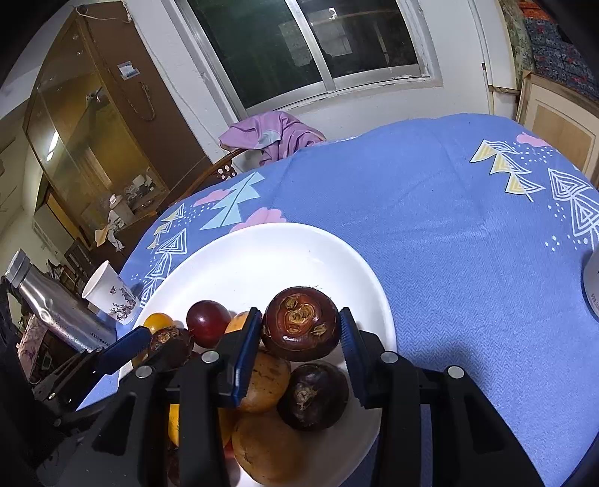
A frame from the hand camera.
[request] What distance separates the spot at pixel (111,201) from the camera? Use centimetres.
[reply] 89.0 centimetres.
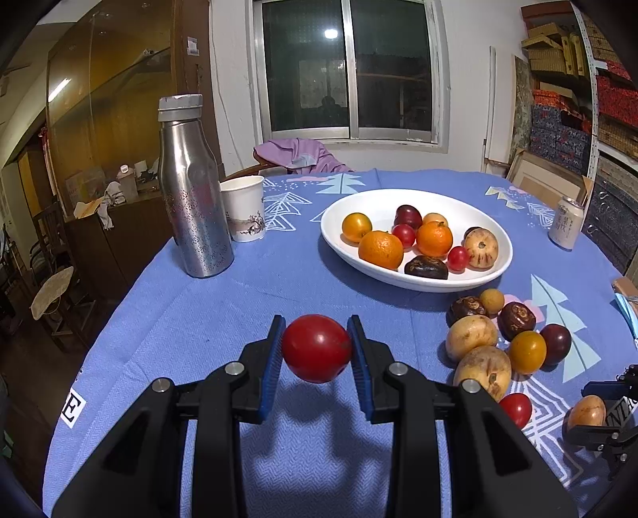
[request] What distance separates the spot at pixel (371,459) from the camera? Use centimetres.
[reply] 11.3 centimetres.
